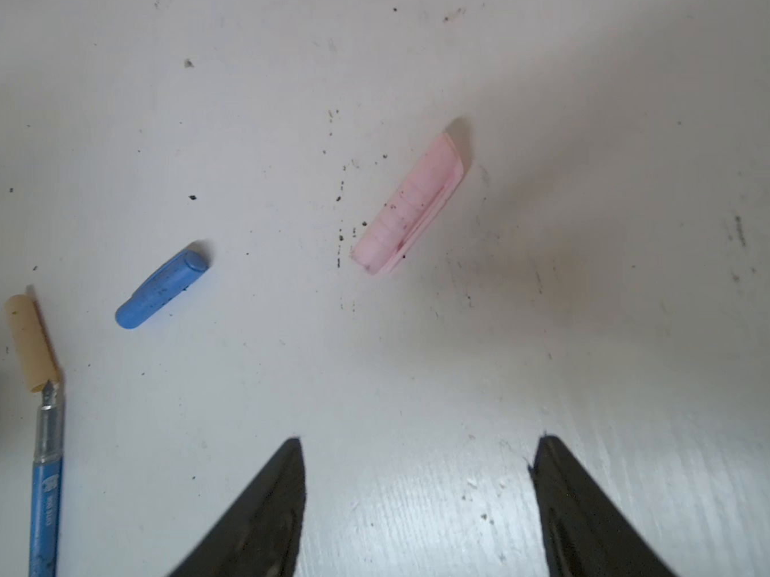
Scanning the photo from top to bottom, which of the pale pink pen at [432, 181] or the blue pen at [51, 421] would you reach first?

the pale pink pen

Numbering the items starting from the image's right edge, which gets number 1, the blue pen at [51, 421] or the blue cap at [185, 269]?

the blue cap

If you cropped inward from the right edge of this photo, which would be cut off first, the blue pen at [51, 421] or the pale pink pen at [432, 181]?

the pale pink pen

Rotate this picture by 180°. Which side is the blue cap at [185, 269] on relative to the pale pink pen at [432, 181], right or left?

right

